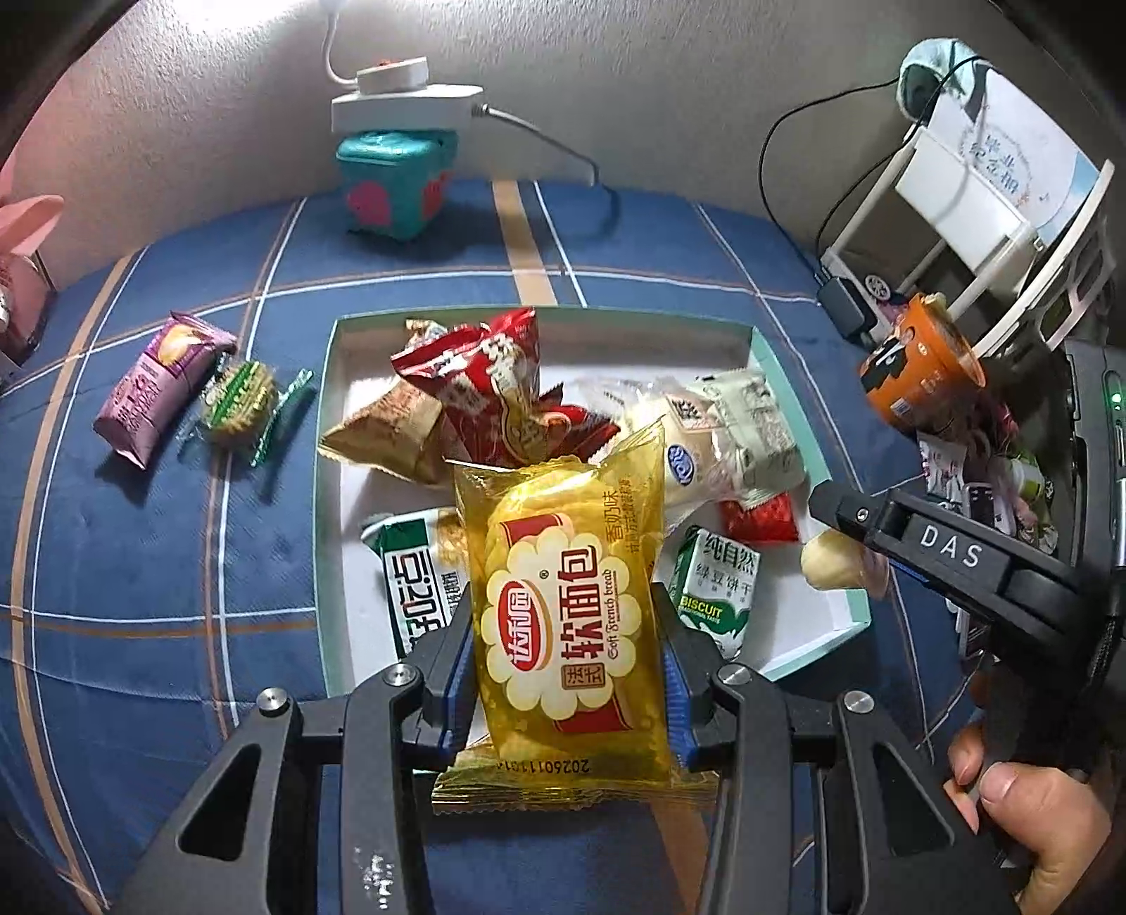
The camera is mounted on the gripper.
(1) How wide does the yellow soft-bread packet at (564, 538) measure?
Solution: 4.0cm
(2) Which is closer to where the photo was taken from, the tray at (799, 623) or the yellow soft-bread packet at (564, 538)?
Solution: the yellow soft-bread packet
